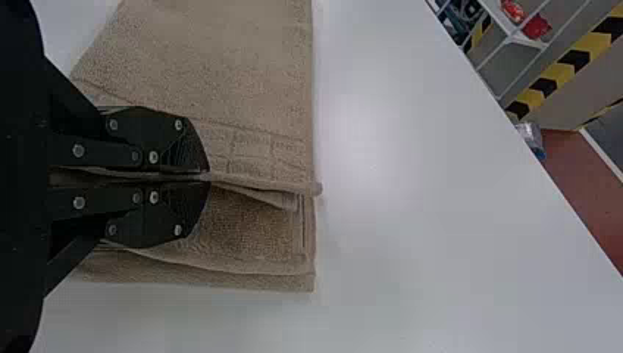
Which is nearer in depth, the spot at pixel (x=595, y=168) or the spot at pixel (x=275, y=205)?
The spot at pixel (x=275, y=205)
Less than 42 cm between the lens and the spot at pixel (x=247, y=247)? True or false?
True
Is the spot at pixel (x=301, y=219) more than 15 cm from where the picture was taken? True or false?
True
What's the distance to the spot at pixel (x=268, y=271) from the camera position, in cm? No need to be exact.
20 cm
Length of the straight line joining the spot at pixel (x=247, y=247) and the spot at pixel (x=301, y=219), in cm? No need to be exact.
4 cm
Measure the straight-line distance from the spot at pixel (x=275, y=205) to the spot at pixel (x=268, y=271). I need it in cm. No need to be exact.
5 cm
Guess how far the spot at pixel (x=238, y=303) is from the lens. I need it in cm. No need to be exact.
19 cm
